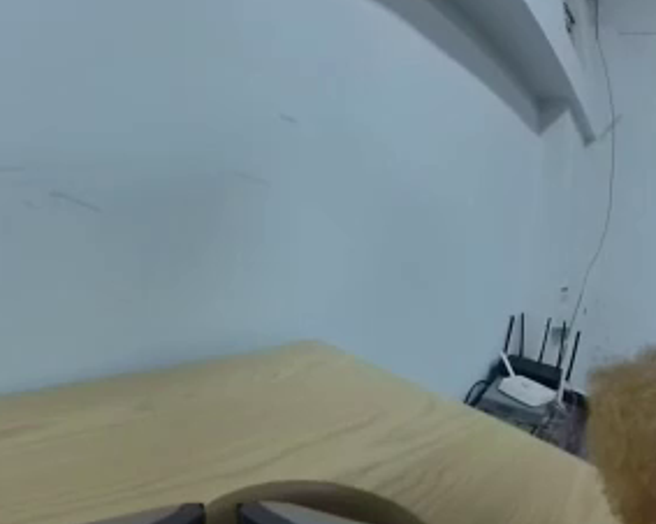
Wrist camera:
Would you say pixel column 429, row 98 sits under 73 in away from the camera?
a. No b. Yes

b

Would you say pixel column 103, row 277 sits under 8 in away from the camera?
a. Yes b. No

b

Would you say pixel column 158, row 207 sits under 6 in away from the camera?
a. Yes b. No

b

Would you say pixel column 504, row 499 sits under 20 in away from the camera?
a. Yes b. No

a

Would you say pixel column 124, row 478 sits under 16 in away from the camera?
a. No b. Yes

b

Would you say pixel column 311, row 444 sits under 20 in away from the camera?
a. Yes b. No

a

